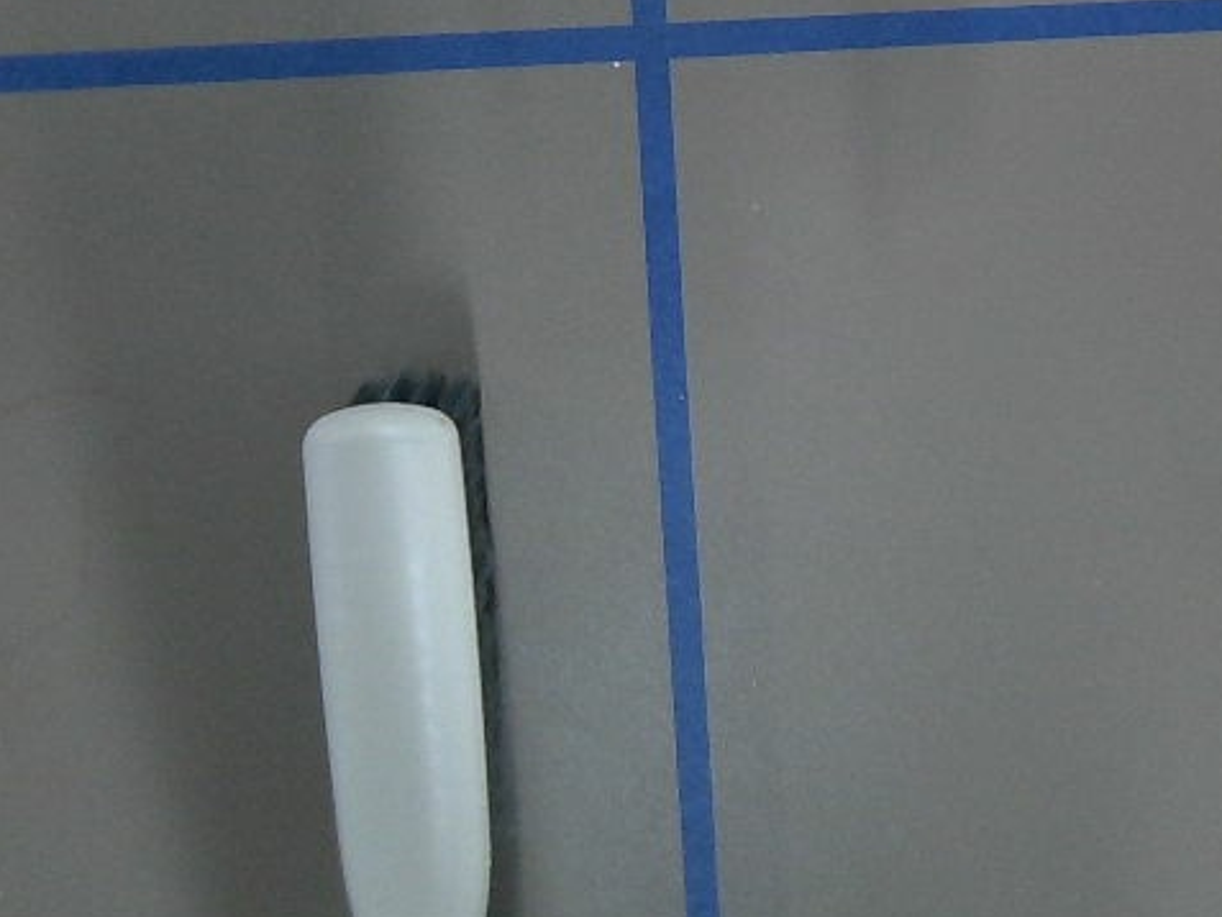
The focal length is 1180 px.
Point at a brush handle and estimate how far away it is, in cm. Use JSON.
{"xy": [388, 536], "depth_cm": 28.7}
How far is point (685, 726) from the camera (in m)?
0.355
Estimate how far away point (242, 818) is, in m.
0.347
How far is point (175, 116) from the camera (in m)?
0.328
